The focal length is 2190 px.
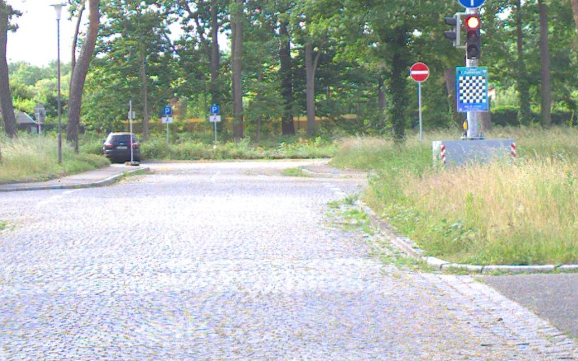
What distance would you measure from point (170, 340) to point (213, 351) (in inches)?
30.5

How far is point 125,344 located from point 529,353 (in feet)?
9.11

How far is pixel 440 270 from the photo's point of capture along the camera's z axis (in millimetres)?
23534

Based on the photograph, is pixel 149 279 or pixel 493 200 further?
pixel 493 200

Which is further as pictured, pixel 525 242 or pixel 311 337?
pixel 525 242

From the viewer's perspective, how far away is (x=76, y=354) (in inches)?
567

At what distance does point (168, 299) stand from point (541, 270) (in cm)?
540

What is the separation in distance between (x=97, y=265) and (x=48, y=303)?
5.15 metres

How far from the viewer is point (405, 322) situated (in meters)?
16.9

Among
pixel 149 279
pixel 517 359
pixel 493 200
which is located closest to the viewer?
pixel 517 359

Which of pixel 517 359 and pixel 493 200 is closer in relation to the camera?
pixel 517 359

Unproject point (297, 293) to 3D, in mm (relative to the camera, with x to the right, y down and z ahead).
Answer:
(77, 986, 19248)

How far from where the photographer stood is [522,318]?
57.7ft

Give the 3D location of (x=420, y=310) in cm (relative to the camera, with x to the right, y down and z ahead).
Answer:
(107, 105, 1789)

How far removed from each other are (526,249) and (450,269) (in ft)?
3.05

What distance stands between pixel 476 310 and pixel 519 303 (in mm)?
785

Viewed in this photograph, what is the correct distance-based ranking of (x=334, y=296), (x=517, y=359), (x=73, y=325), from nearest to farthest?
(x=517, y=359) < (x=73, y=325) < (x=334, y=296)

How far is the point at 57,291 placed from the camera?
19.8 meters

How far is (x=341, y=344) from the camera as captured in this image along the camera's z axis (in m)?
15.2

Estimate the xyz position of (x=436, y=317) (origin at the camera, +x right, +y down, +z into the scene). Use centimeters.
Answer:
(116, 108, 1733)

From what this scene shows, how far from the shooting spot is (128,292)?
1957cm

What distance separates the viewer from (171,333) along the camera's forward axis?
15.6 metres

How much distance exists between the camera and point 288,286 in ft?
65.6
